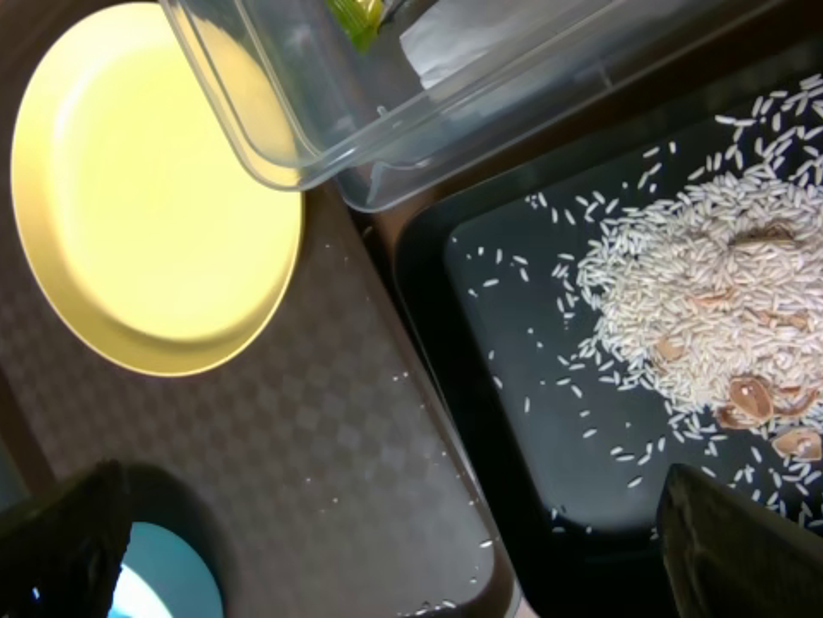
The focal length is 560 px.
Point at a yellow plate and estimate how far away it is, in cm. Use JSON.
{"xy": [162, 239], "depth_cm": 30.5}
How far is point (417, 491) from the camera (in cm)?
27.9
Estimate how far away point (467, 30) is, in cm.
20.2
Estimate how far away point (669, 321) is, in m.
0.222
